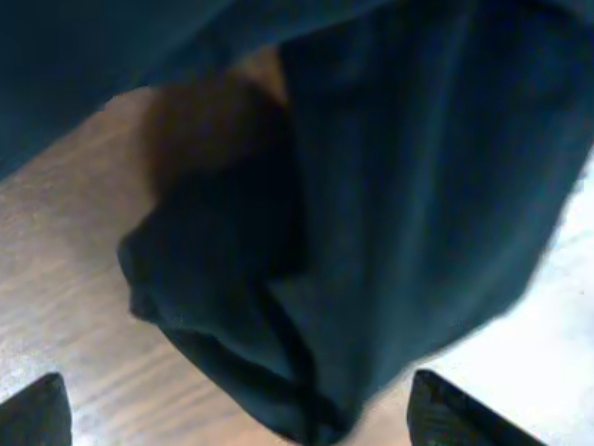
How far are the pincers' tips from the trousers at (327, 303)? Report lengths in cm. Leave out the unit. 3.0
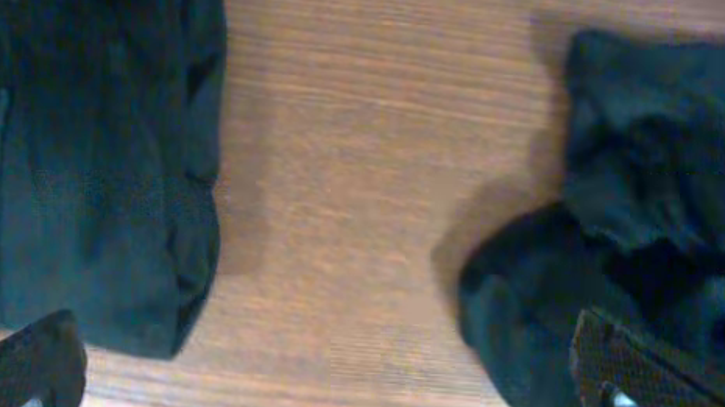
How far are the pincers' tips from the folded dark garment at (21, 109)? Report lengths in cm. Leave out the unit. 14.8
